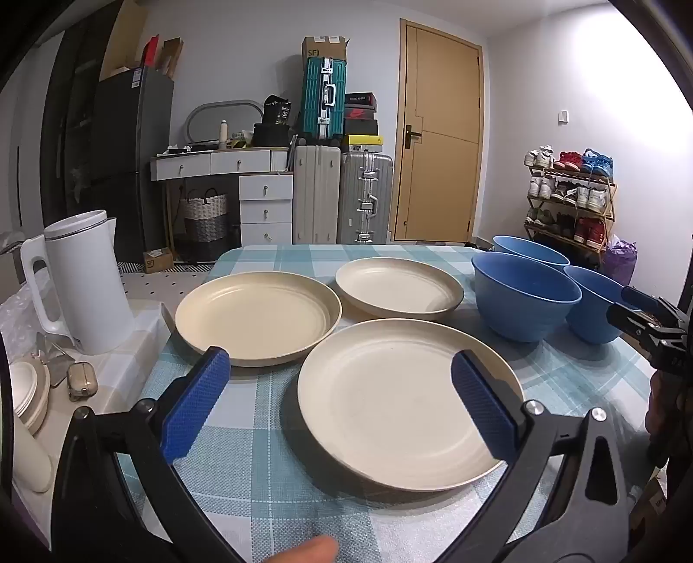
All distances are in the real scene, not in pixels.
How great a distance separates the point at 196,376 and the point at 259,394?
7.80 inches

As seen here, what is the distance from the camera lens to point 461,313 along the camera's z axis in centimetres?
43.6

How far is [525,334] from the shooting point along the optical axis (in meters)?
0.312

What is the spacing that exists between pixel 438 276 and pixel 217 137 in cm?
245.1

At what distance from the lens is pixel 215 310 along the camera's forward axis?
15.33 inches

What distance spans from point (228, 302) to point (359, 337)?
0.753 ft

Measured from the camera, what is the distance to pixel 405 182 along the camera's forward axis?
2.709 m

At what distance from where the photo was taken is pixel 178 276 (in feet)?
5.726

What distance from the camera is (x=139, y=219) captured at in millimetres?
1681

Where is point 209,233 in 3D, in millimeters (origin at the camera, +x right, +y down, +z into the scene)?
(-1040, -322, 1958)

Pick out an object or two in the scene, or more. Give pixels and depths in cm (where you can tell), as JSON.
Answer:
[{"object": "cream lid", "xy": [25, 393]}, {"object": "checked tablecloth", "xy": [260, 433], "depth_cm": 20.7}, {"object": "white kettle", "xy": [82, 281]}]

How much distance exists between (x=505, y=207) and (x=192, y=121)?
11.368 ft

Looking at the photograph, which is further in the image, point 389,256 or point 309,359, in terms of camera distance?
point 389,256

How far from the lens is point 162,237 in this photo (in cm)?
201.1

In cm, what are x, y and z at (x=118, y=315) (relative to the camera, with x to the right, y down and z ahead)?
(-45.9, 8.7, 40.7)

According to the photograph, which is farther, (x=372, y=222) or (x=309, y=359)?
(x=372, y=222)

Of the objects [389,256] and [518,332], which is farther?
[389,256]

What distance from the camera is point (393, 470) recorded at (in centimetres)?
17.0
